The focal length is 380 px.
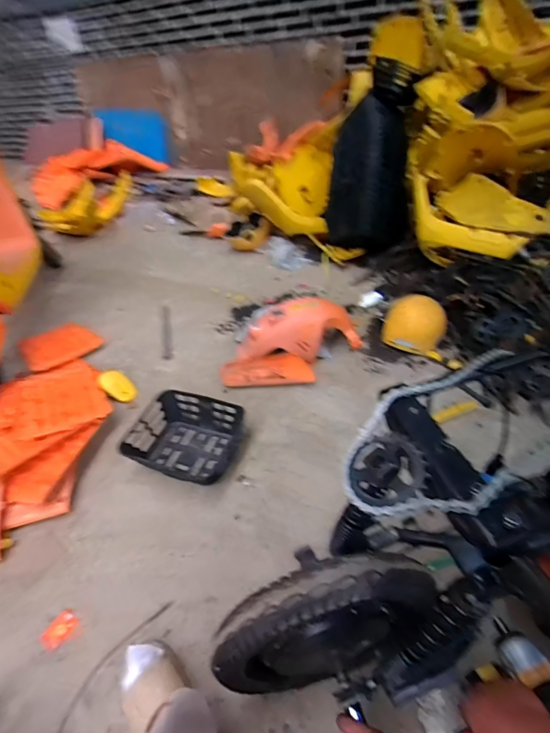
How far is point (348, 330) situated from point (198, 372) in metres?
0.588

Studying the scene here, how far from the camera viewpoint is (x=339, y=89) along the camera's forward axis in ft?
6.963

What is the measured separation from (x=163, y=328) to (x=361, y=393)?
89.9cm

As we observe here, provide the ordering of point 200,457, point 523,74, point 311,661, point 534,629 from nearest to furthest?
point 311,661
point 534,629
point 200,457
point 523,74

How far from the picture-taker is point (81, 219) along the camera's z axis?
7.477 ft

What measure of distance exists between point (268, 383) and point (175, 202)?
5.452ft

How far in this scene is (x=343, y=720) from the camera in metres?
0.557

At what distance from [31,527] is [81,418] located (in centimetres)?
32.5

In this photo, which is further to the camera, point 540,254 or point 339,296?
point 339,296

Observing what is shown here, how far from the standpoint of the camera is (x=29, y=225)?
69.85 inches

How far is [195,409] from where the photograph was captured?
1.239 meters

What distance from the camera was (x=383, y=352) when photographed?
1.407 metres

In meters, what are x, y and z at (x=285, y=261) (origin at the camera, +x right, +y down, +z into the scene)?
(0.052, -0.512, 1.863)

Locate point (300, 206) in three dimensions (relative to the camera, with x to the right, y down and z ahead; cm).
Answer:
(12.9, -81.5, 194.6)

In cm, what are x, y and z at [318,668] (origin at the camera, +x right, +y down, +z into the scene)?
(6.9, 48.2, 60.9)

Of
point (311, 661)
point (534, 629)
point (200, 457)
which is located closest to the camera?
point (311, 661)

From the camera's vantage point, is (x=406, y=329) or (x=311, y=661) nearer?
(x=311, y=661)

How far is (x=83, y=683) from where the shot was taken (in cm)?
77.8

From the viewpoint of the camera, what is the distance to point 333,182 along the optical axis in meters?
1.688

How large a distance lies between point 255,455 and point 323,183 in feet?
4.364

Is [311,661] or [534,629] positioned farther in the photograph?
[534,629]

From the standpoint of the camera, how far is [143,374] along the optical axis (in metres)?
1.466

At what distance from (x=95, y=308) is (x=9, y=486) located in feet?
3.134
